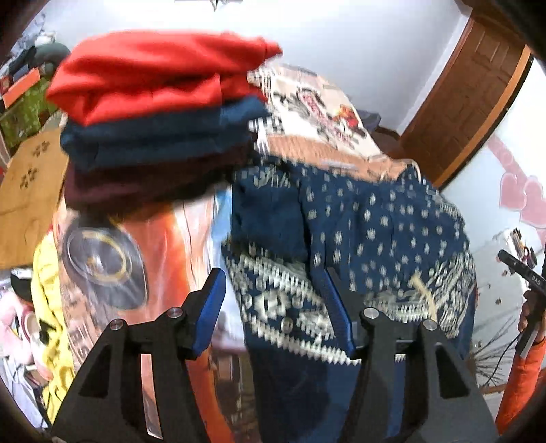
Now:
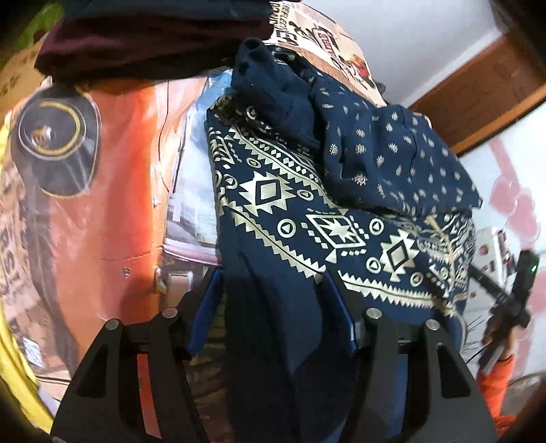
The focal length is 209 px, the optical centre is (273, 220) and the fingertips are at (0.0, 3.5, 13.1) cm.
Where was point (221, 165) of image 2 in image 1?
[240, 290]
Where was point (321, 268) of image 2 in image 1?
[311, 348]
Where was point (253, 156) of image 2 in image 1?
[259, 279]
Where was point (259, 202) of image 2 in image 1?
[267, 314]
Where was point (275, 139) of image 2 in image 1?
[274, 255]
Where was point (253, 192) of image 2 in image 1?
[262, 307]
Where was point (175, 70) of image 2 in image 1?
[186, 190]
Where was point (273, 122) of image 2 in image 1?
[271, 248]
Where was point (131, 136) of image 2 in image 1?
[168, 262]
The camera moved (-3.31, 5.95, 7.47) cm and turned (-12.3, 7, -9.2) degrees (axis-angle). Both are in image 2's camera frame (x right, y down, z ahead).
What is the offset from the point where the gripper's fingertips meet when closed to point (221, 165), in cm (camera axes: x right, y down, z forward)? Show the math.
Same point in image 1: (240, 290)
Lens distortion: too large to triangulate
Depth by eye ≈ 15.1 cm
Right of the camera ≈ -4.0 cm
Down from the camera ≈ -4.2 cm
From the fingertips = (right, down, depth) - fingertips = (-4.0, -4.2, 15.1) - (0.0, 3.5, 13.1) = (-4.0, -7.7, 2.0) cm
Between the fingers? no
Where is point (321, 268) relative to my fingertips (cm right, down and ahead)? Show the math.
Same point in image 1: (311, 348)
Lens distortion: significant, but it mostly cancels in the depth
Corrected for the turn = (311, 348) rotated by (12.3, -7, 9.2) degrees = (267, 294)
Parallax in x = 267 - 321 = -54 px
Pixels from centre = 267 - 273 = -6 px
Depth = (focal length · move right - pixels from centre · move ahead) / parallax = (209 · (-3.31) - (-6) · 7.47) / (-54) = (-691.79 - (-44.82)) / (-54) = -646.97 / (-54) = 12.0 cm
Right of the camera ≈ 2.8 cm
Down from the camera ≈ 2.9 cm
From the fingertips = (right, down, depth) - fingertips = (2.8, 2.9, 12.0) - (0.0, 3.5, 13.1) = (2.8, -0.6, -1.1) cm
Between the fingers? maybe
